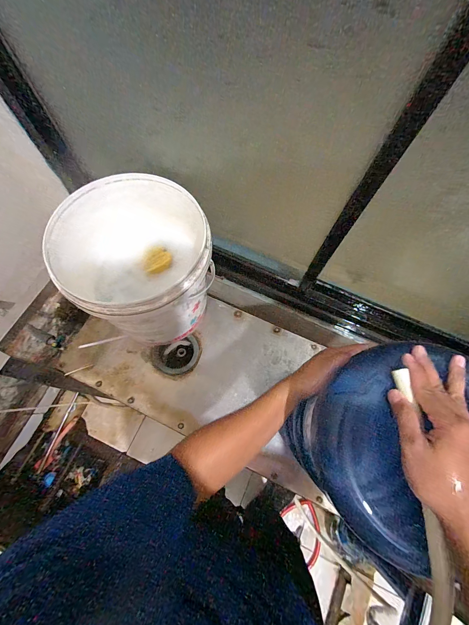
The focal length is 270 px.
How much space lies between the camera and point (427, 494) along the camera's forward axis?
25.9cm

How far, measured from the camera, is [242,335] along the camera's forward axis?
77.1cm

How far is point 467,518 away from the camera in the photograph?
0.802ft

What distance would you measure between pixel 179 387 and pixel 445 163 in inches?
37.91

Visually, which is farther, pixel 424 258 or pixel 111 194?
pixel 424 258

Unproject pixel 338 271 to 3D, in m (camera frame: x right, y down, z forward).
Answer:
(0.408, -0.162, 1.073)

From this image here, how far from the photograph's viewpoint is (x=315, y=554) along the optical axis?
1117mm

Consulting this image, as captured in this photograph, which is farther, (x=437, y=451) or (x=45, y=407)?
(x=45, y=407)

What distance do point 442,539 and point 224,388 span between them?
50.9cm

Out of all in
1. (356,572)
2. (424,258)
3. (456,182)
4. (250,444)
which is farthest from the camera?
(356,572)

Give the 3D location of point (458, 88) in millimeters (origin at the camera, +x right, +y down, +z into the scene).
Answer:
(578, -579, 716)

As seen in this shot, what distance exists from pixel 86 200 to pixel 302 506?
138.9 cm

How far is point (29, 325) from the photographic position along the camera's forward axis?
3.307ft

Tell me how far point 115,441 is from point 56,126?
1.230m

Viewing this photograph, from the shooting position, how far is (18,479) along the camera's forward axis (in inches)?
48.45

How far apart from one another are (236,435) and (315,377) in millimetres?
162

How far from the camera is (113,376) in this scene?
28.19 inches

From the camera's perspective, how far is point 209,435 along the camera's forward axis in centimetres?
43.5

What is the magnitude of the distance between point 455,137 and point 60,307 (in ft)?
4.686

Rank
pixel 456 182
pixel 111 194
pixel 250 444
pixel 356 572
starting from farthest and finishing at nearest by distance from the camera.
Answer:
pixel 356 572 → pixel 456 182 → pixel 111 194 → pixel 250 444

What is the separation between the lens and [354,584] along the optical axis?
3.538 ft

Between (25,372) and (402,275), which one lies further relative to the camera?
(25,372)

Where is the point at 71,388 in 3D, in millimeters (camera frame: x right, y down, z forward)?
(-810, 380, 1327)
